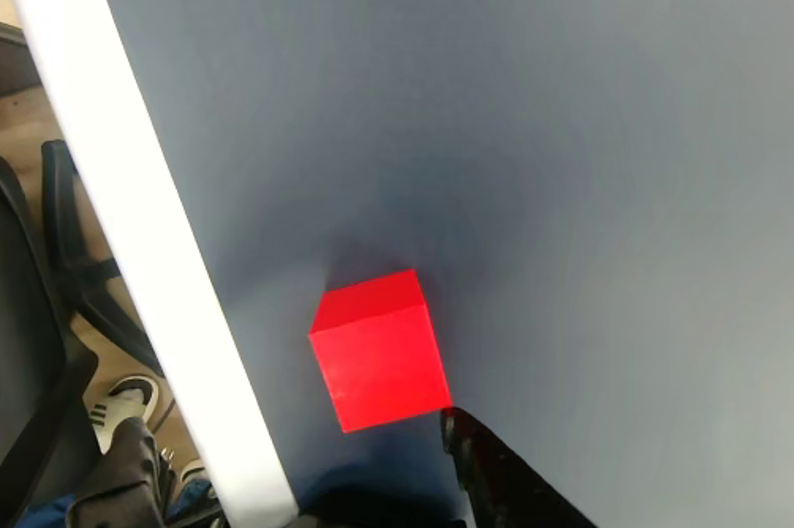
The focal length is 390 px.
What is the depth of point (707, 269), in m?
0.148
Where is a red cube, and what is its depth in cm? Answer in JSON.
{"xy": [380, 348], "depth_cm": 11.4}
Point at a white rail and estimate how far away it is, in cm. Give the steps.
Position in the image: (144, 203)
Edges: (98, 217), (175, 188)
Size in pixels = √((175 − 98)² + (217 − 188)²) = 82 px
Real size ≈ 3.1 cm
Depth = focal length × real size / size in pixels = 390 × 3.1 / 82 = 14.7 cm
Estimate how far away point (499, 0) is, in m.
0.122
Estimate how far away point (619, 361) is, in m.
0.159
